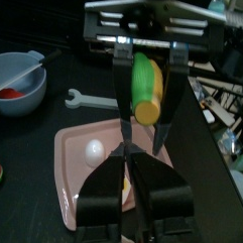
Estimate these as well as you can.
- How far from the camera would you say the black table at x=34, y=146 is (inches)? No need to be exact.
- approximately 12 inches
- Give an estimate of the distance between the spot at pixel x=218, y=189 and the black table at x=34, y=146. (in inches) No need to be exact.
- approximately 16 inches
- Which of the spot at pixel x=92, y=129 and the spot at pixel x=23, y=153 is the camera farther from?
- the spot at pixel x=92, y=129
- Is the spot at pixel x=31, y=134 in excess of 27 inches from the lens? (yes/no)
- no
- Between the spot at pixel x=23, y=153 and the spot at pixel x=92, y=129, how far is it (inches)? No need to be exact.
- approximately 5 inches
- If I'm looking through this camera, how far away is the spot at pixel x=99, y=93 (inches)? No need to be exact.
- approximately 17 inches
